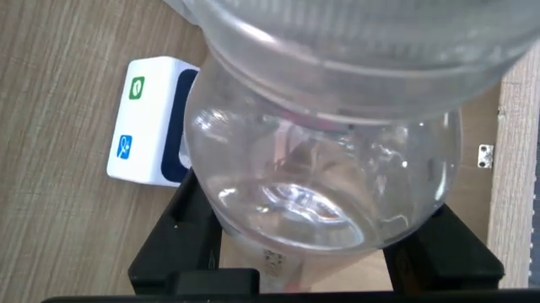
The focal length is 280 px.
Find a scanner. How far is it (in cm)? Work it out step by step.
Pixel: (151, 126)
Edge pixels: (144, 183), (169, 57)
Span in pixels = √((169 − 144)² + (183 − 57)²) = 128 px
Actual span ≈ 9.4 cm
Distance = focal length × actual span / span in pixels = 280 × 9.4 / 128 = 20.6 cm
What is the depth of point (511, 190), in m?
0.26
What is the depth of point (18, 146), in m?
0.18
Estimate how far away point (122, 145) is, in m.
0.21
